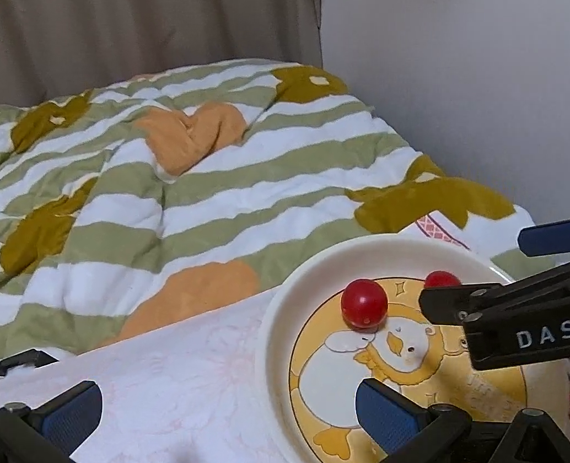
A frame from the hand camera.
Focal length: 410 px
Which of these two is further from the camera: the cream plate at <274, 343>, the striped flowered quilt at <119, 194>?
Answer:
The striped flowered quilt.
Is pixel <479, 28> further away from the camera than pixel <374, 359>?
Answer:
Yes.
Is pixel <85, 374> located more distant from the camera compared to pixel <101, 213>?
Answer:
No.
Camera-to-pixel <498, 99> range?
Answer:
27.6 inches.
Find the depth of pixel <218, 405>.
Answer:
8.9 inches.
